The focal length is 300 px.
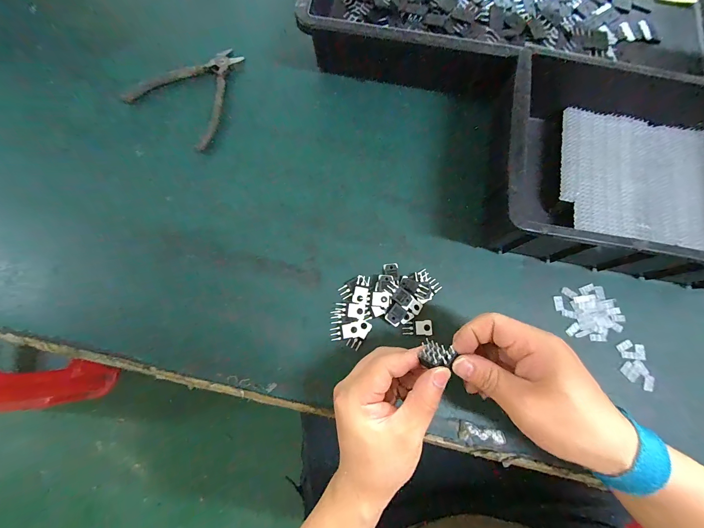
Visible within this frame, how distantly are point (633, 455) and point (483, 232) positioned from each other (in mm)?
219

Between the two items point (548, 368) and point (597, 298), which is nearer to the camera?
point (548, 368)

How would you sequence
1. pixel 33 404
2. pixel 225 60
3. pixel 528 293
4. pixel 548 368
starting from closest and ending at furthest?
pixel 548 368 < pixel 528 293 < pixel 225 60 < pixel 33 404

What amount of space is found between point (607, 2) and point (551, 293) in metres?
0.44

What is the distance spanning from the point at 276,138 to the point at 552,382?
0.37m

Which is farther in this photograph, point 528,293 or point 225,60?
point 225,60

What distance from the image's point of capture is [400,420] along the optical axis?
0.22 m

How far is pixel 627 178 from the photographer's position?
1.088 feet

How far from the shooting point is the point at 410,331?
1.020 feet

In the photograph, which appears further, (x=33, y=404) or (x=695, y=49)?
(x=33, y=404)

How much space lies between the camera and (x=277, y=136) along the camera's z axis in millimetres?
368

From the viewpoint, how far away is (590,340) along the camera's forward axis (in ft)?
1.05

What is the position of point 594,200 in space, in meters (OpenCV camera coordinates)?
(0.264, -0.069, 0.324)

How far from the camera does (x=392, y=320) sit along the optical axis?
1.000ft

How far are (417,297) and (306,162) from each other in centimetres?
20.7

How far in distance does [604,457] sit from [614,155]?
1.046ft

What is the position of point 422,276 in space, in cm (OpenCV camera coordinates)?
(7.6, 1.4, 32.2)

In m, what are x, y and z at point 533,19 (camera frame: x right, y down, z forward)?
(0.247, -0.333, 0.406)

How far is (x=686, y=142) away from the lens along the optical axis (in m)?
0.35

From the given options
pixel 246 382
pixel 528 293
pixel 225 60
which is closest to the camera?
pixel 246 382

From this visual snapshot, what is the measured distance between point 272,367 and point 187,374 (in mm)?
84

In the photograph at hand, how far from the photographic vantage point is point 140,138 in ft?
1.20

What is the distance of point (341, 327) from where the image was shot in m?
0.31
